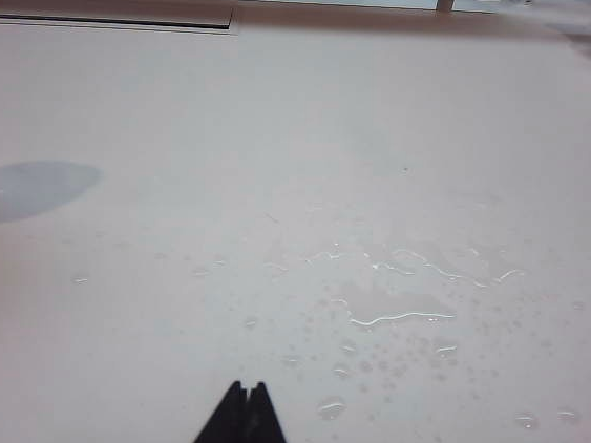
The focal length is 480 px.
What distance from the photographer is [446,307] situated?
0.264 metres

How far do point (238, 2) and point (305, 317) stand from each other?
22.89 inches

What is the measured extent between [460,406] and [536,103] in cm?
37.3

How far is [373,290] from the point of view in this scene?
27.1cm

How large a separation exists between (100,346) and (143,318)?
2.4 centimetres

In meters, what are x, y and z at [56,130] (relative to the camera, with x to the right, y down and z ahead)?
(-0.193, -0.073, 0.385)

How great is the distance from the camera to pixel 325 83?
490 millimetres

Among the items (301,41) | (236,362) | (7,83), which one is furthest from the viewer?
(301,41)

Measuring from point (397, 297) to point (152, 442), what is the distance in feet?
0.470

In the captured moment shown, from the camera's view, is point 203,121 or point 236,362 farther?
point 203,121

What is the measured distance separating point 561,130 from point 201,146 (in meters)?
0.325

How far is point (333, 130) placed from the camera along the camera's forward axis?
16.25 inches

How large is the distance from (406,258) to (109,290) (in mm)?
172

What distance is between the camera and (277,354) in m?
0.234

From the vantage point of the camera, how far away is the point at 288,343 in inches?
9.41

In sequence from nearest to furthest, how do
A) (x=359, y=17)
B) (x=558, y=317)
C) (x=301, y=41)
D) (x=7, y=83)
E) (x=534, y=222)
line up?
1. (x=558, y=317)
2. (x=534, y=222)
3. (x=7, y=83)
4. (x=301, y=41)
5. (x=359, y=17)

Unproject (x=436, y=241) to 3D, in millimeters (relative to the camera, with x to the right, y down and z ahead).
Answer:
(90, 13, 307)

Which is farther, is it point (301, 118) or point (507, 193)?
point (301, 118)

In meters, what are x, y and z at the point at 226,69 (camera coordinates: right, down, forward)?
(-0.073, -0.160, 0.502)

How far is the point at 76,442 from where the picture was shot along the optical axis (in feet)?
0.643

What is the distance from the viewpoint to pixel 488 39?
24.97 inches

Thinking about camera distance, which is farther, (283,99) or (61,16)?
(61,16)

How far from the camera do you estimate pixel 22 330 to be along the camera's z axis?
0.775 ft
